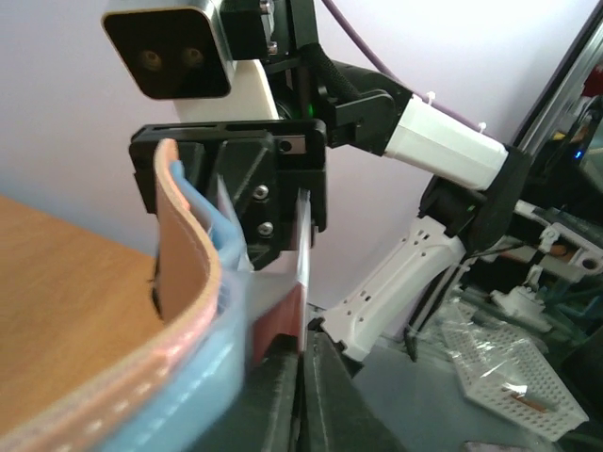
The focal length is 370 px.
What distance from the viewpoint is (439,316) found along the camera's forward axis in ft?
2.752

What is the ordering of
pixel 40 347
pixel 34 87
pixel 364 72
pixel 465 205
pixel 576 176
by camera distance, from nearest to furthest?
pixel 364 72, pixel 465 205, pixel 40 347, pixel 576 176, pixel 34 87

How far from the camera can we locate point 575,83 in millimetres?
615

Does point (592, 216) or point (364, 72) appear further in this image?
point (592, 216)

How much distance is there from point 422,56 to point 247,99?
1.871 ft

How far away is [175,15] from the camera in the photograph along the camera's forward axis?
0.129m

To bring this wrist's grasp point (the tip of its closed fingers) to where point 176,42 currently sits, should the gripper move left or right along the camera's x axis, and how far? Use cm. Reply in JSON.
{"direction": "left", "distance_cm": 4.7}

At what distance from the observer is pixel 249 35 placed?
14.3 centimetres

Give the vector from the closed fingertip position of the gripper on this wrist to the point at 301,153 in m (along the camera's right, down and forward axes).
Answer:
(0.001, -0.068, 0.088)

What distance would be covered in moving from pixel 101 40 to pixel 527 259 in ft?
2.970

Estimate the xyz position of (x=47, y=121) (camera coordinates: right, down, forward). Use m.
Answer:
(-0.478, -0.195, 0.696)

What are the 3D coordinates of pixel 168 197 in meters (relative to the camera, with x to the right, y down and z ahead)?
(-0.037, -0.007, 0.104)

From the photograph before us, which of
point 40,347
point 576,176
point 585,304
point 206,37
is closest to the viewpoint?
point 206,37

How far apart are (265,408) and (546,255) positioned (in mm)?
828

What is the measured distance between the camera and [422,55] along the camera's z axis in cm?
63.8

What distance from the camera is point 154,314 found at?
591 mm

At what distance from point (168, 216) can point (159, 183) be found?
10 millimetres

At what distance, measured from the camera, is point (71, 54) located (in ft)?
2.161

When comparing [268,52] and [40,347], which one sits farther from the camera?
[40,347]

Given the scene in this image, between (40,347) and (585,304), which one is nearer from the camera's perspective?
(40,347)

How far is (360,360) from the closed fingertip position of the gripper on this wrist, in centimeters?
38.4

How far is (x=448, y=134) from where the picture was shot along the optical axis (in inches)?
13.09

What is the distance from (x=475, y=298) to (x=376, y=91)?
46.82 inches

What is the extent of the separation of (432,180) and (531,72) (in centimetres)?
36.1

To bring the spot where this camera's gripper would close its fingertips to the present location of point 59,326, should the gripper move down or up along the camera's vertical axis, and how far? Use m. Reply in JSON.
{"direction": "down", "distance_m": 0.106}

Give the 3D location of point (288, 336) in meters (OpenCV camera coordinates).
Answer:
(-0.002, 0.028, 0.091)

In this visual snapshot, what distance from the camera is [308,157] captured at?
184mm
